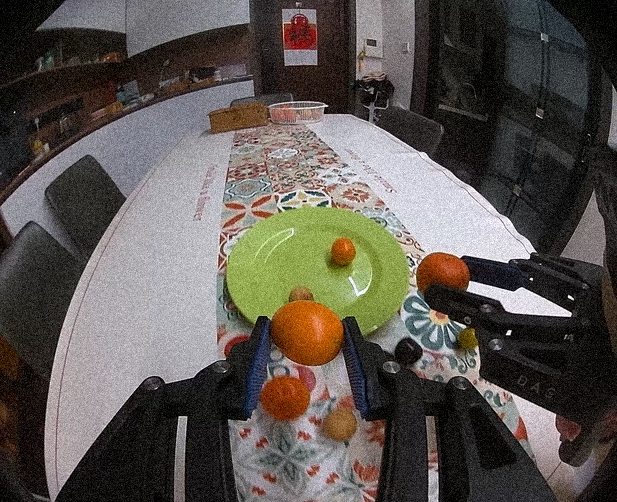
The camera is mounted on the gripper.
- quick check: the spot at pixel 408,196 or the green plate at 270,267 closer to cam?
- the green plate at 270,267
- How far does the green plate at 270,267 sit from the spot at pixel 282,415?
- roughly 7.1 inches
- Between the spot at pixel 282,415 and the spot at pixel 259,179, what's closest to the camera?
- the spot at pixel 282,415
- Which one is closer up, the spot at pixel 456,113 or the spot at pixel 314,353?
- the spot at pixel 314,353
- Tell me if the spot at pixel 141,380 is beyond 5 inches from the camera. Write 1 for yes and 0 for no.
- 1
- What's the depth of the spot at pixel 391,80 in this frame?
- roughly 63.8 inches
